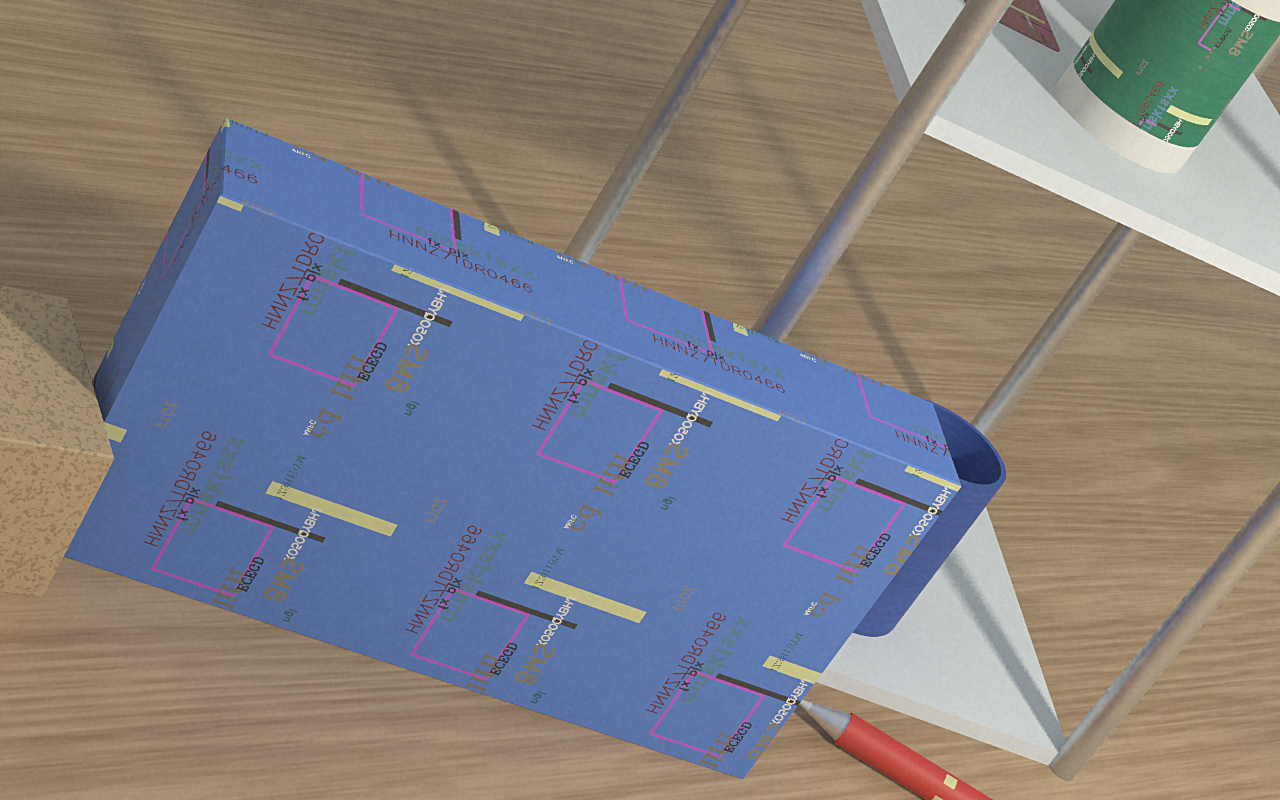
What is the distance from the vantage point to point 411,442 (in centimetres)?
98.7

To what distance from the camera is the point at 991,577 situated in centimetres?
136.3

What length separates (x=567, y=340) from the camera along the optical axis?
3.172 ft

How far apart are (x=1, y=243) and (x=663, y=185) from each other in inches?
20.60

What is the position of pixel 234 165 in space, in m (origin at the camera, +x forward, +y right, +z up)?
(0.934, -0.153, 0.088)

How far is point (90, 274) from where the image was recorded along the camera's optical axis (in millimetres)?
1169

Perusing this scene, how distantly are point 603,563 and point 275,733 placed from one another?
0.15m

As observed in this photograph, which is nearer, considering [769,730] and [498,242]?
[498,242]

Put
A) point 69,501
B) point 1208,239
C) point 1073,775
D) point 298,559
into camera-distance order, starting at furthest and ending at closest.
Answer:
point 1073,775 > point 1208,239 > point 298,559 > point 69,501

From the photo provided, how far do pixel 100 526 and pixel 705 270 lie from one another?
584 millimetres

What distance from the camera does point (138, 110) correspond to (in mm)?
1311

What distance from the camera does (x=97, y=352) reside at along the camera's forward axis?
1.12 metres

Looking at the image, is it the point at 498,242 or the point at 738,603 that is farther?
the point at 738,603

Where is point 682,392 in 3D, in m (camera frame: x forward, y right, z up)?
(0.987, 0.017, 0.003)

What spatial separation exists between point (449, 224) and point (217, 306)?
0.10m

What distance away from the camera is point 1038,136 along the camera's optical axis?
3.533 ft

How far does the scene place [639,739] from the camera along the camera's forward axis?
3.594 ft

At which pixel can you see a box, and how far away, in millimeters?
(495,460), 997 millimeters
